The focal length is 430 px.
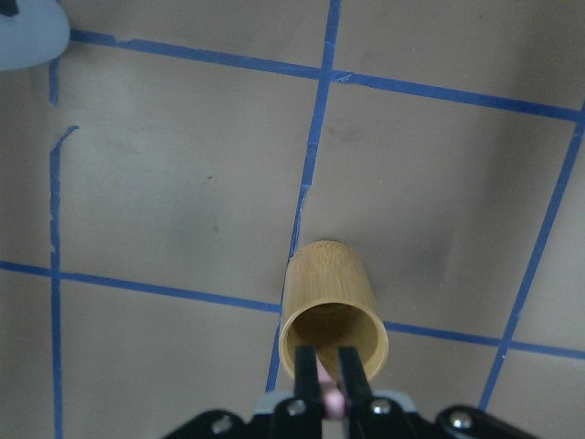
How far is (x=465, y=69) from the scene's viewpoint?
371 mm

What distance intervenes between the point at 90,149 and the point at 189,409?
1.004 feet

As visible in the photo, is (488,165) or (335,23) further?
(488,165)

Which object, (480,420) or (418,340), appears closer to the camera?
(480,420)

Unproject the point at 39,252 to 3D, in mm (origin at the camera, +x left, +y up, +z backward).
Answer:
(263, -34, -438)

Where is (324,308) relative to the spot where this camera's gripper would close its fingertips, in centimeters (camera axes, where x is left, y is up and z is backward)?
(-1.9, -3.2, -26.8)

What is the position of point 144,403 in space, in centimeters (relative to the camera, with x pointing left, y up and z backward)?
(17.2, -21.2, -48.9)

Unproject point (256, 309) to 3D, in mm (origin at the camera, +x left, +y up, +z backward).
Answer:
(40, -95, -448)

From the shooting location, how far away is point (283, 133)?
1.290 ft

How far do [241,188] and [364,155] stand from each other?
0.120m

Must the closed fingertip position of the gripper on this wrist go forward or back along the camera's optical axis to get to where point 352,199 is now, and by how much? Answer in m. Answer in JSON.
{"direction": "forward", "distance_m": 0.249}

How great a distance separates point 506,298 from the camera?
43.3 cm

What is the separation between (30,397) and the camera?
1.619 feet

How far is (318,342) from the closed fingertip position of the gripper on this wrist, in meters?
0.227

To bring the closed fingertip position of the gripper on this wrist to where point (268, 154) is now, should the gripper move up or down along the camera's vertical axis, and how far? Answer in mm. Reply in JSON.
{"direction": "up", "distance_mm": 119}

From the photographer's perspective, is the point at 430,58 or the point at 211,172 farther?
the point at 211,172

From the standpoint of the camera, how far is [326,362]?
353 mm

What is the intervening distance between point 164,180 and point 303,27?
190 mm

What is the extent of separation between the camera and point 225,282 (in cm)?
44.0

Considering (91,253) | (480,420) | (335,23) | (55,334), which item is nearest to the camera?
(480,420)

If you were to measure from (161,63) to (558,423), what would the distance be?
1.860ft

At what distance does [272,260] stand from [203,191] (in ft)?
0.318

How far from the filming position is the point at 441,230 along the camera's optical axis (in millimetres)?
414

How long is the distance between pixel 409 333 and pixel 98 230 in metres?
0.337

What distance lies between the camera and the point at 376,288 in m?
0.435

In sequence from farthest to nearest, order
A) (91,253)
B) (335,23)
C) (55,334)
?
(55,334) → (91,253) → (335,23)

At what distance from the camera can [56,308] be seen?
1.499 feet
